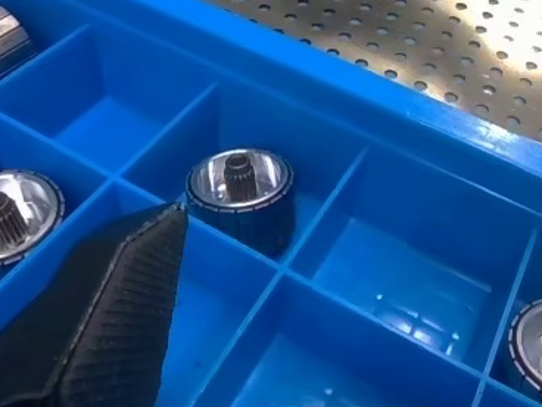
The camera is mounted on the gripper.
Question: Find the distance between the surface at (292, 342) and the camera. (in millimetres) Use a full sentence.
Answer: Relative to the camera, the surface at (292, 342) sits at a depth of 173 mm.

Question: Find the distance between the surface at (486, 384) and the camera. (in millimetres) Use a full sentence.
Answer: Relative to the camera, the surface at (486, 384) sits at a depth of 135 mm.

Question: Find the distance between the surface at (80, 114) and the camera. (in millimetres) Use a full sentence.
Answer: Relative to the camera, the surface at (80, 114) sits at a depth of 222 mm.

Question: Find the distance between the surface at (426, 159) and the camera. (in millimetres) Use a full sentence.
Answer: Relative to the camera, the surface at (426, 159) sits at a depth of 167 mm.

